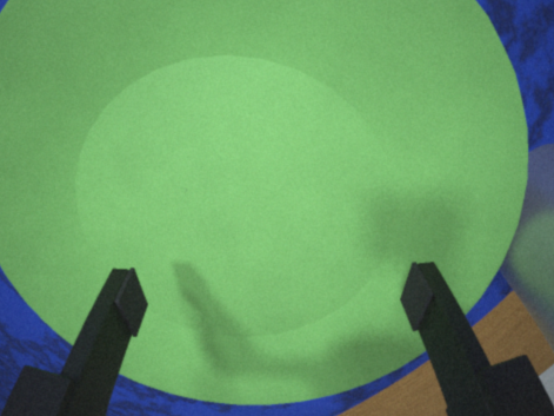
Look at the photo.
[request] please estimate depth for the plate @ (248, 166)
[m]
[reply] 0.116
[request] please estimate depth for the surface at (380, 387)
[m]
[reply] 0.221
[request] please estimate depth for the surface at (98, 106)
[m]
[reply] 0.101
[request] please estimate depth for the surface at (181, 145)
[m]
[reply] 0.111
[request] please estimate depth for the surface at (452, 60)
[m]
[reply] 0.082
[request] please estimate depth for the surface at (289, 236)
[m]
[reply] 0.133
